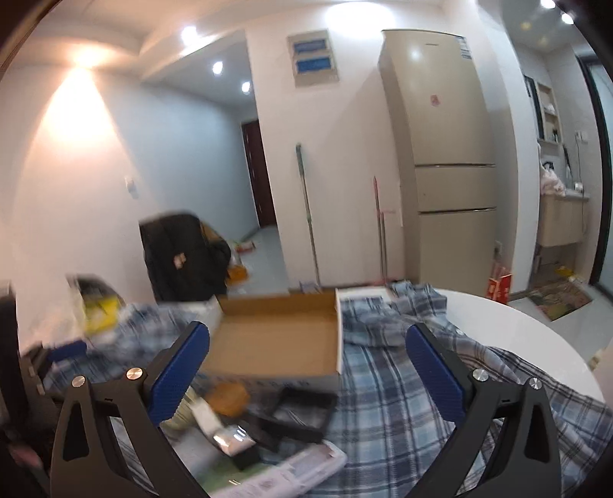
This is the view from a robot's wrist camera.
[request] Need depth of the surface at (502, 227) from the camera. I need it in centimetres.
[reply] 117.2
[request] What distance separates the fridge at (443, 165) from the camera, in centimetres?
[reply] 99.8
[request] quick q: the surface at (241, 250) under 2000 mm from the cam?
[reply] No
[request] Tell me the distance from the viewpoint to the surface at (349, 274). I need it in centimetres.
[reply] 181.2
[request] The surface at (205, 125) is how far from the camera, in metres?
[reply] 2.845
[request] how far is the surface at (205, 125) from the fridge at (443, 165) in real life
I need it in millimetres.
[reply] 3196
